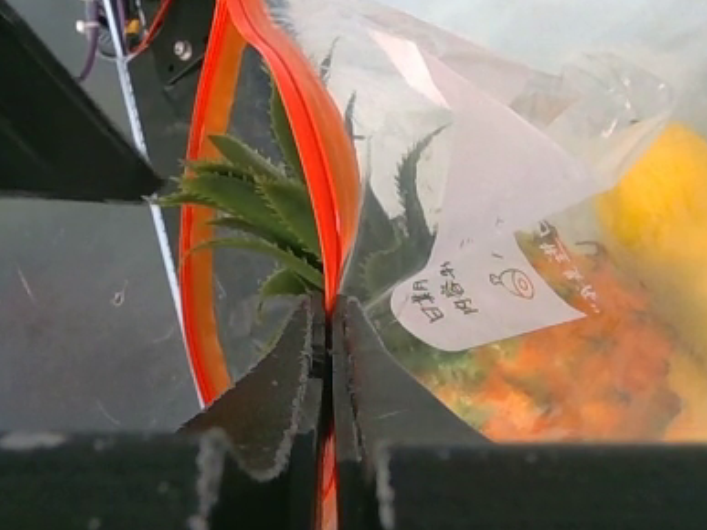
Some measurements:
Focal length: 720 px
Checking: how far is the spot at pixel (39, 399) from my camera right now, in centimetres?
It's 64.3 centimetres away.
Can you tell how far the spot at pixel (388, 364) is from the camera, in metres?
About 0.108 metres from the camera.
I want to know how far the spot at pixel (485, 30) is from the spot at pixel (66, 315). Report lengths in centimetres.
Somewhere around 42.5 centimetres.
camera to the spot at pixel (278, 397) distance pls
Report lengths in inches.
It's about 3.7 inches away.
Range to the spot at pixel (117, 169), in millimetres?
Maybe 242 millimetres.
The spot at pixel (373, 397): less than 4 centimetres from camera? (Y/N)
N
